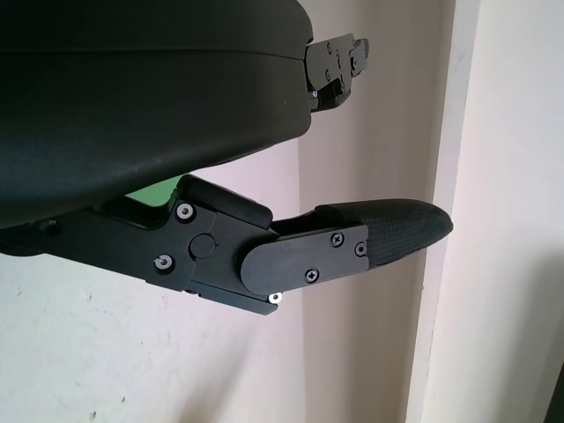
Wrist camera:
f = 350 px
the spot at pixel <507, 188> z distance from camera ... 17.4 inches
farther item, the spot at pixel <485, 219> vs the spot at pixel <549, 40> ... the spot at pixel <485, 219>
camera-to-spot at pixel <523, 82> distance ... 15.7 inches
